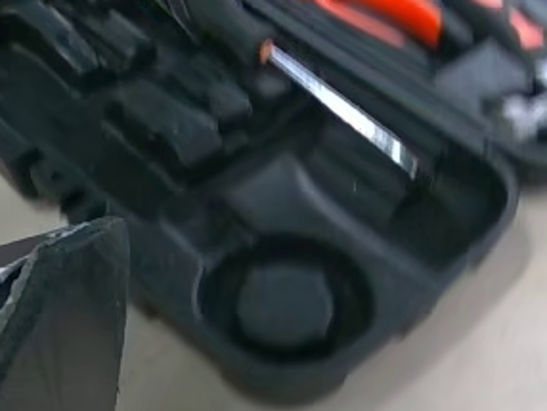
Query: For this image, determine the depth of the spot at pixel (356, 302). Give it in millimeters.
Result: 267 mm
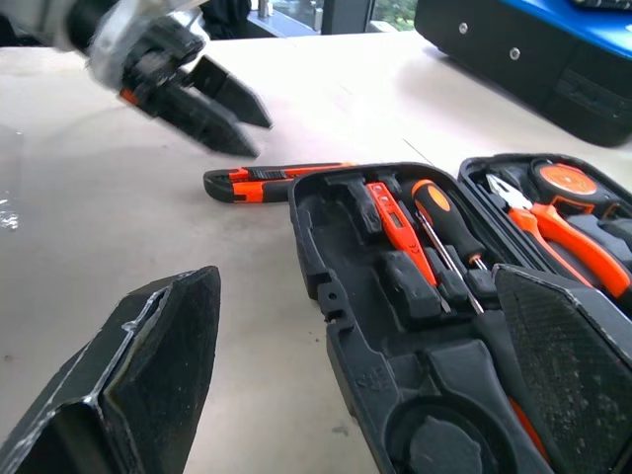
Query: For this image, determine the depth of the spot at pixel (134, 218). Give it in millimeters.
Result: 285 mm
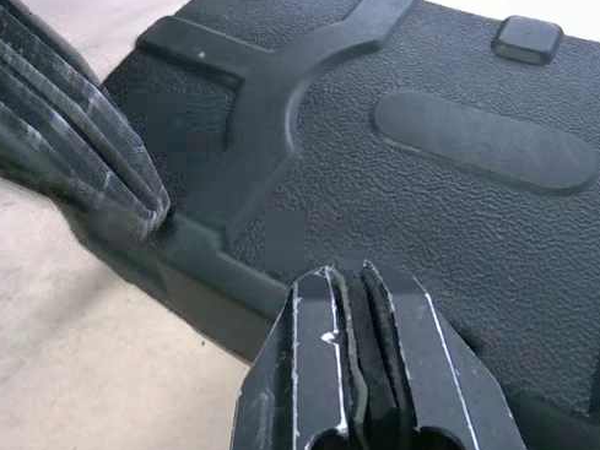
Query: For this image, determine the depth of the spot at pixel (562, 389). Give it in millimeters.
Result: 87 mm
